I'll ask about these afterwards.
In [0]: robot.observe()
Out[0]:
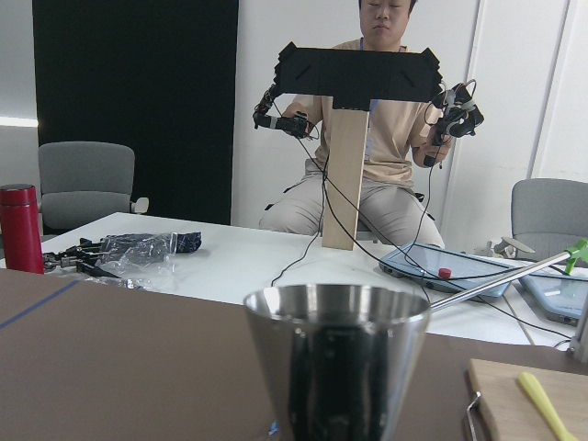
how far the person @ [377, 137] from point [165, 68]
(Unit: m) Around 1.37 meters, point to point.
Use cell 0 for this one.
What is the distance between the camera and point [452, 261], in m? Maybe 1.11 meters.
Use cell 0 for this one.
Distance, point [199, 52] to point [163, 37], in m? Straight line: 0.22 meters.
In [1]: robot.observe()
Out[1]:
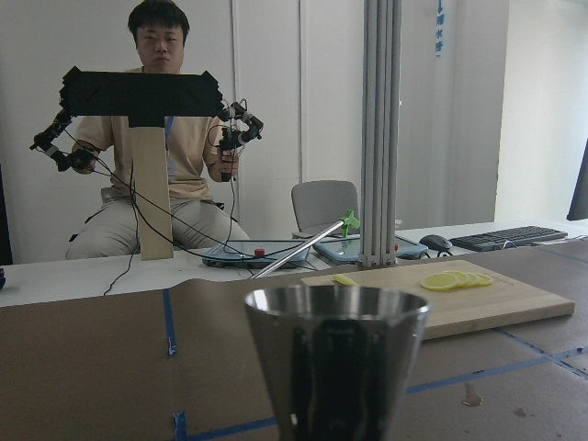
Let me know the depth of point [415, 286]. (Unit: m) Depth: 0.67 meters.
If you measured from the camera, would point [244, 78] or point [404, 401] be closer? The nearer one is point [404, 401].
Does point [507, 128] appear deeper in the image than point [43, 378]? yes
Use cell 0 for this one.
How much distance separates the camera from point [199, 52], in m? Approximately 2.32 meters.
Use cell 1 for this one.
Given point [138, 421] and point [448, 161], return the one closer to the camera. Point [138, 421] is nearer the lens.
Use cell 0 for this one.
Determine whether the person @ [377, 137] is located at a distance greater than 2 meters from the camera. no
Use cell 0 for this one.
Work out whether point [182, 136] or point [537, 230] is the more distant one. The more distant is point [182, 136].
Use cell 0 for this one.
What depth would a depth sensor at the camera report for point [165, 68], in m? Around 2.36 meters.
